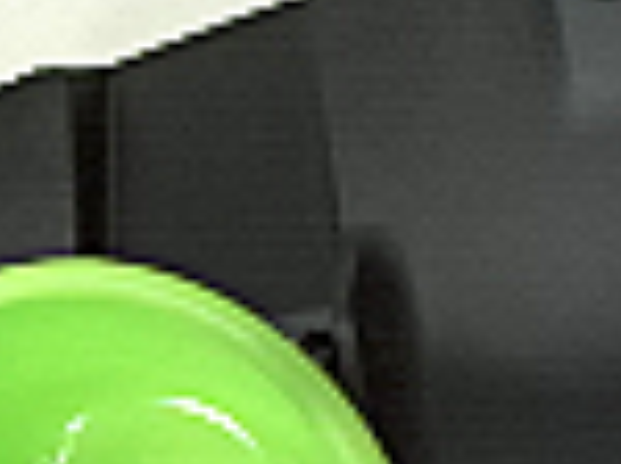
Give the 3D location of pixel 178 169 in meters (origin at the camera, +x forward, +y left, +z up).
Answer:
(0.538, 0.095, 0.044)

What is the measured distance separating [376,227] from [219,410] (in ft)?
0.896

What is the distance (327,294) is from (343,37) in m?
0.156

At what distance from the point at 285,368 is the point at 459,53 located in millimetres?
337

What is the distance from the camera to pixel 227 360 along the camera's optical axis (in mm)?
147

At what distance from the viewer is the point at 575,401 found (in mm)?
369

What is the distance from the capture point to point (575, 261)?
0.390 metres

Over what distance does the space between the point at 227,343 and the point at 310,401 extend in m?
0.019

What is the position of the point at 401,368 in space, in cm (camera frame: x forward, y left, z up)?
(39.9, -4.8, -7.3)

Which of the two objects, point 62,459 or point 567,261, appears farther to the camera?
point 567,261

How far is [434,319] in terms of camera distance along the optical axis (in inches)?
15.82

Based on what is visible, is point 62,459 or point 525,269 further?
point 525,269

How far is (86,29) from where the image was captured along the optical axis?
877mm

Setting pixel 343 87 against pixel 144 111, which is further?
pixel 144 111

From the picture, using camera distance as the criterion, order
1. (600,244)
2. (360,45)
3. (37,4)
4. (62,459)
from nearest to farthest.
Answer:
(62,459), (600,244), (360,45), (37,4)

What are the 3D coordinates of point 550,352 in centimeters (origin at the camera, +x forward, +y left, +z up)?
(38.0, -12.1, -6.1)

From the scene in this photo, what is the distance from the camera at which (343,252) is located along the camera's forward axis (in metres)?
0.428

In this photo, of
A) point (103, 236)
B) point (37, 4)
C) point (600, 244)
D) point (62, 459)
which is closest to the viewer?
point (62, 459)

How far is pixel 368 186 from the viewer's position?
17.10 inches

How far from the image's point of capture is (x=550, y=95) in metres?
0.415

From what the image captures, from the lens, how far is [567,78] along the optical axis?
41.4cm

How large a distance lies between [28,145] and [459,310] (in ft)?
1.119
